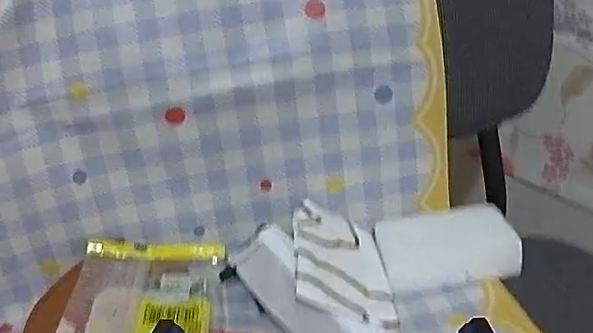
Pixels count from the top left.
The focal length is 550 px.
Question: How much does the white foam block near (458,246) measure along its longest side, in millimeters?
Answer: about 104 millimeters

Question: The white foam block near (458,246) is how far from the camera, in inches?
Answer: about 15.7 inches

